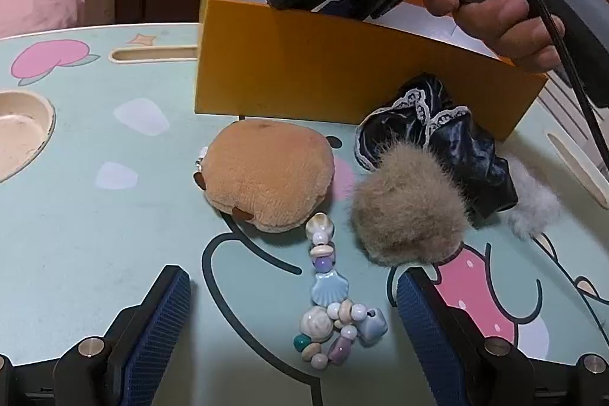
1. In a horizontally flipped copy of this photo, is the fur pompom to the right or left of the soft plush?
left
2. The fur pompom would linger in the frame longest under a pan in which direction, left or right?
right
